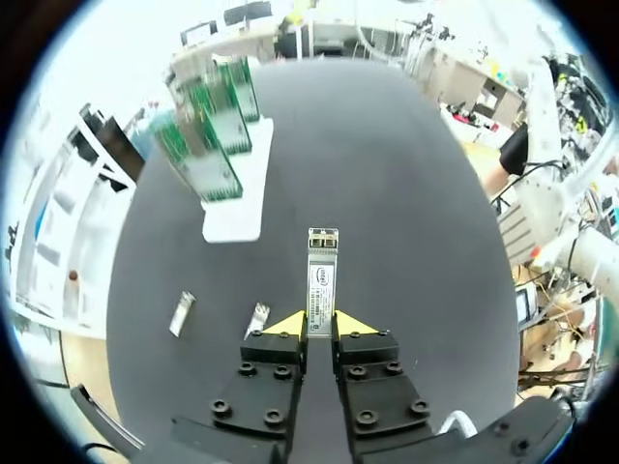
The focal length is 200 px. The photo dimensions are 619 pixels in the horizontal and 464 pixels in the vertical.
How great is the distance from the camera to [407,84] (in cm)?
42.2

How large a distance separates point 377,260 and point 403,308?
6.4 centimetres

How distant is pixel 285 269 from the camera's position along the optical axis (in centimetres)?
22.5

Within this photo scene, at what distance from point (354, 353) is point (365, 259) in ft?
0.533

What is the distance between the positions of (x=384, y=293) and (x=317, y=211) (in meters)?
0.127

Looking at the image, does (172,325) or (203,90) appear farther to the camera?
(172,325)

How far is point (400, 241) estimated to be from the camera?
236mm

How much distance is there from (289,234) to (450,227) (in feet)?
0.718

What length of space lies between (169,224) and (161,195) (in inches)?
3.03

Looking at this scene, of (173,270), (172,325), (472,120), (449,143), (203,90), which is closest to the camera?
(203,90)

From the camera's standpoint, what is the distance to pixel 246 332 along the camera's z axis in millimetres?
196

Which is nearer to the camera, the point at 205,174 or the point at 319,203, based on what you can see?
the point at 205,174

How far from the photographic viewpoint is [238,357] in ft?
0.602

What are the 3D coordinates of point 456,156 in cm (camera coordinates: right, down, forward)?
(26.4, -15.4, 30.2)

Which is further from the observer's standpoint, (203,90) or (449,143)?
(449,143)

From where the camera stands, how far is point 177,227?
0.815 feet

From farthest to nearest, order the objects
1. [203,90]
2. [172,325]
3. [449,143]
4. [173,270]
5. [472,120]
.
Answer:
[472,120], [449,143], [173,270], [172,325], [203,90]

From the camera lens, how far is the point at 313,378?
0.175 m

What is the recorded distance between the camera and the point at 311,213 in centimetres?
25.3

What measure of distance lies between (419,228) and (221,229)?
10.12 inches

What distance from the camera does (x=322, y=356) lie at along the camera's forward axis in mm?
185

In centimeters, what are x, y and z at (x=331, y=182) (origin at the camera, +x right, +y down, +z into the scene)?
(1.7, -7.4, 27.2)

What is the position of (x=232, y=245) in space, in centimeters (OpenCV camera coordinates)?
(-10.7, 1.1, 23.7)
